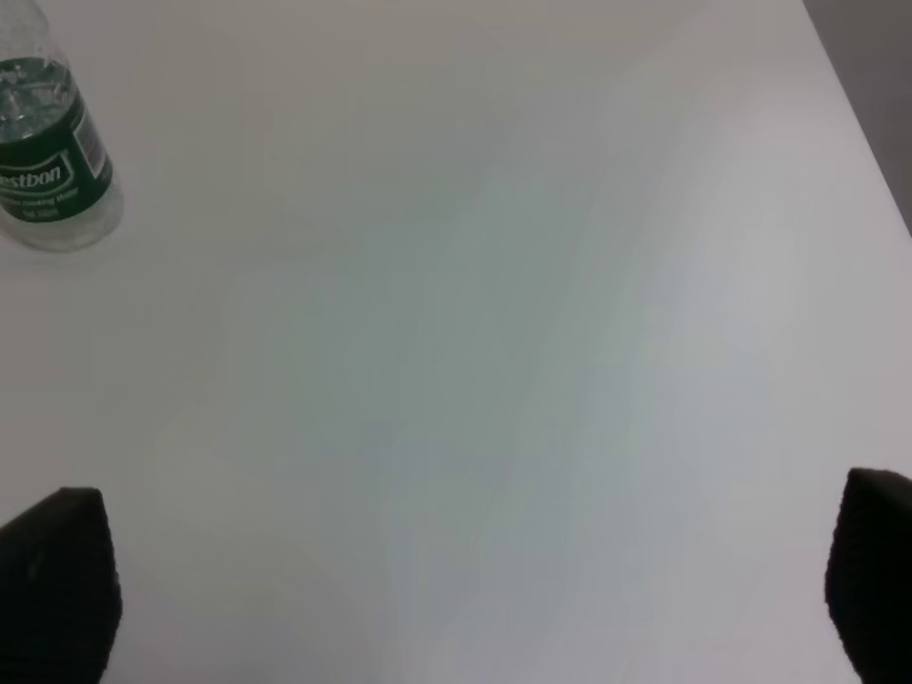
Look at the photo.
The separation between the fingertips and the bottle @ (46, 156) measures 29.7 cm.
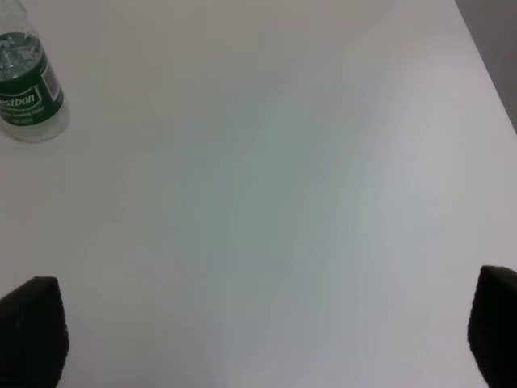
The separation between the fingertips and the bottle @ (24, 93) measures 29.9 cm.
